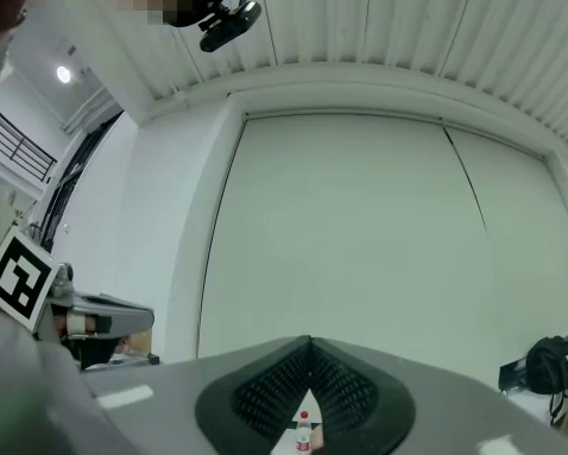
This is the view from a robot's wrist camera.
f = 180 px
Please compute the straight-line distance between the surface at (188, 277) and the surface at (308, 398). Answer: Roughly 0.832 m
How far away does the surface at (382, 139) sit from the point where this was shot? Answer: Roughly 1.136 m
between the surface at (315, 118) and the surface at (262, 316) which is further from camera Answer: The surface at (315, 118)
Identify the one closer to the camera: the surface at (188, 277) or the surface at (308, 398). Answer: The surface at (308, 398)
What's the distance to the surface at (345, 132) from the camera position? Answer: Roughly 1.219 m
